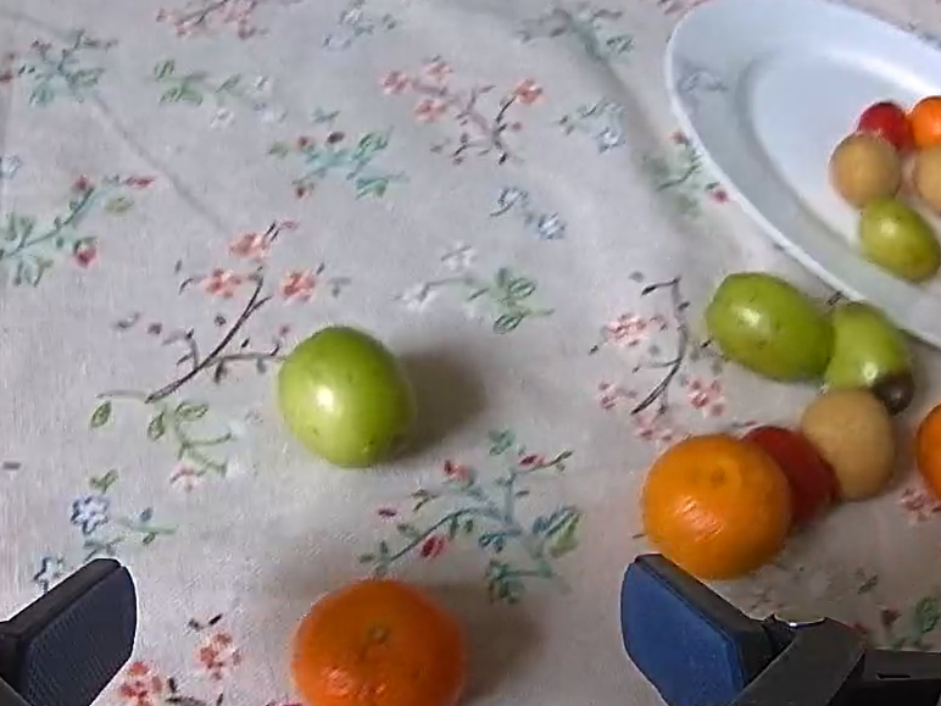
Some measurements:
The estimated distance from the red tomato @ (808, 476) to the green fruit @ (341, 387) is 11.6 centimeters.
